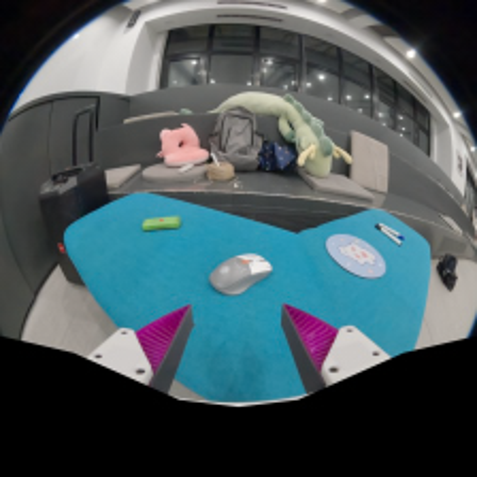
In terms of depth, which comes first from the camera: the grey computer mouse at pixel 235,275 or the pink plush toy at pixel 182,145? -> grey computer mouse
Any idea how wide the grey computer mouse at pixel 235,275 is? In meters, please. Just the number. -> 0.058
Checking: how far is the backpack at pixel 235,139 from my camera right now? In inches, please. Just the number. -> 40.9
